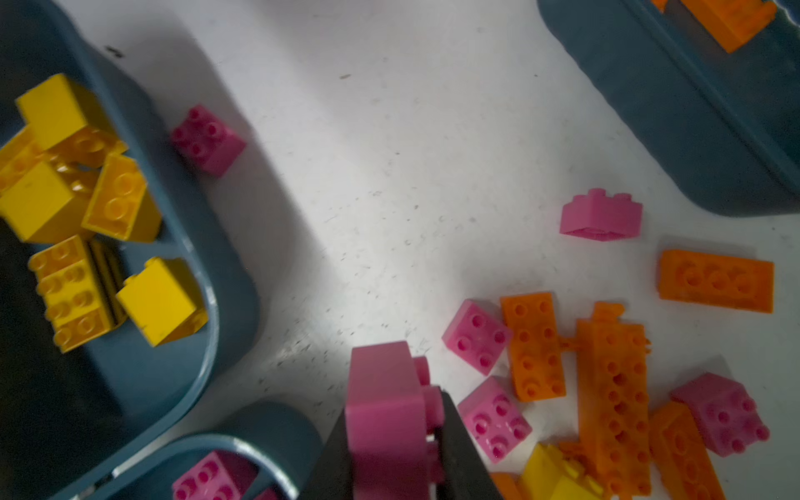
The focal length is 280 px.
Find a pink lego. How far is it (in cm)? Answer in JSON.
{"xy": [598, 217], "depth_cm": 16.8}
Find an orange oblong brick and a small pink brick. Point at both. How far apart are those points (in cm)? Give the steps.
Orange oblong brick: at (701, 278), depth ~ 18.2 cm
Small pink brick: at (209, 144), depth ~ 18.8 cm
Offset across the image ~ 33.3 cm
Depth offset = 18.8 - 18.2 = 0.6 cm
Straight-line distance = sqrt(offset across the image**2 + depth offset**2) = sqrt(33.3**2 + 0.6**2) = 33.3 cm
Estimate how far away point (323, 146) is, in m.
0.21
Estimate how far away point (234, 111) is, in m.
0.21
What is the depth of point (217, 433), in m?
0.13
